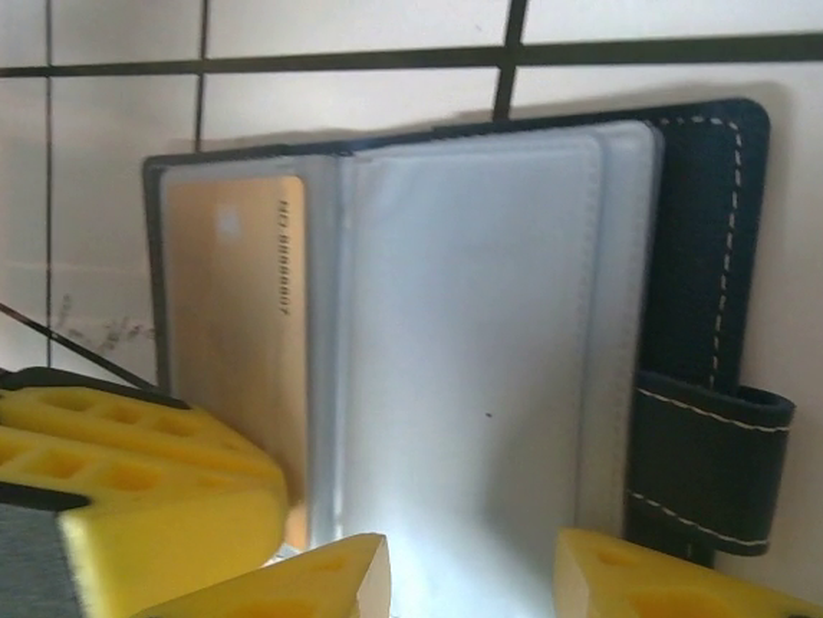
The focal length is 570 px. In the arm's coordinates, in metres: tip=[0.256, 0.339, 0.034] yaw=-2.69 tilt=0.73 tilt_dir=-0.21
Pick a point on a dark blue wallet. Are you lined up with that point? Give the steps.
Dark blue wallet: pixel (711, 259)
Spot straight below the gripper: (525, 528)
Offset right in the picture: about 0.033 m
Offset up in the picture: about 0.048 m
Picture right, in the arm's axes = (cos(yaw), sin(yaw)) = (cos(-2.69), sin(-2.69)) = (-0.900, -0.436)
Picture up, in the arm's axes = (-sin(yaw), cos(yaw)) = (0.436, -0.900)
Move = offset right * picture right + offset up * picture up = 0.033 * (-0.900, -0.436) + 0.048 * (0.436, -0.900) = (-0.009, -0.058) m
Target = tip + move = (0.256, 0.339) + (-0.009, -0.058) = (0.247, 0.281) m
Distance to move = sqrt((-0.009)^2 + (-0.058)^2) = 0.059 m
Lined up (within 0.02 m)? 0.059 >= 0.02, so no
